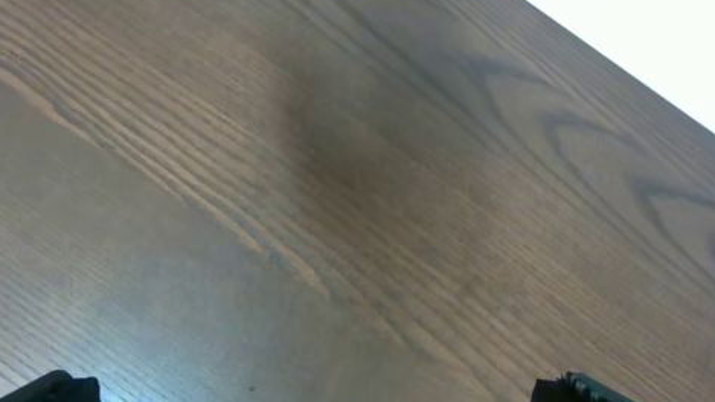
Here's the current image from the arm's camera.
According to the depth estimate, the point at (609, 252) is 18.5 inches from the camera.
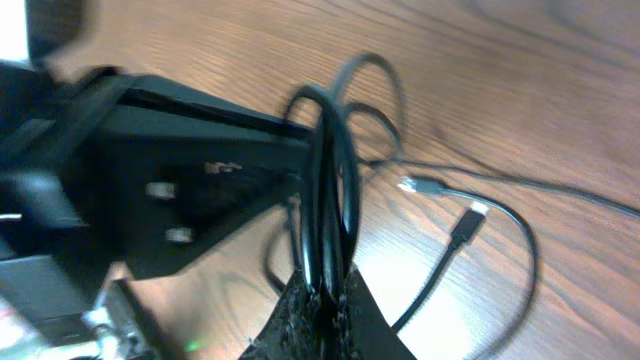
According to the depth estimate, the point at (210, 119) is 5.2 inches from the camera.
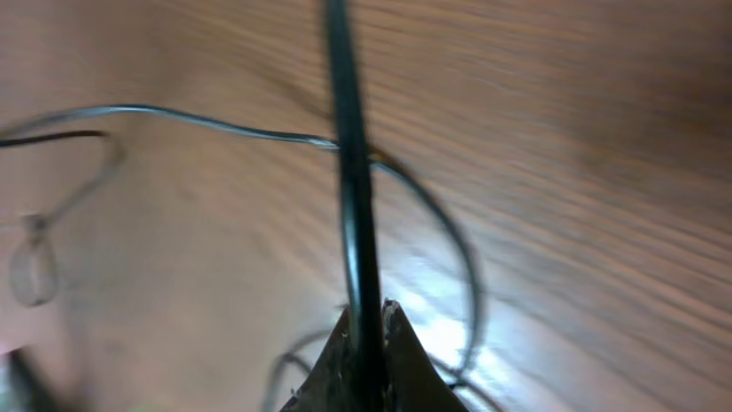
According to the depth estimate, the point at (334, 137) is 8.2 inches from the camera.
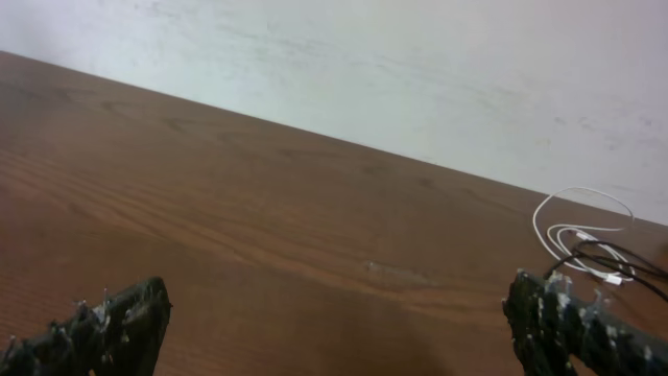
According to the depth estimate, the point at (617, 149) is 21.7 inches from the camera.
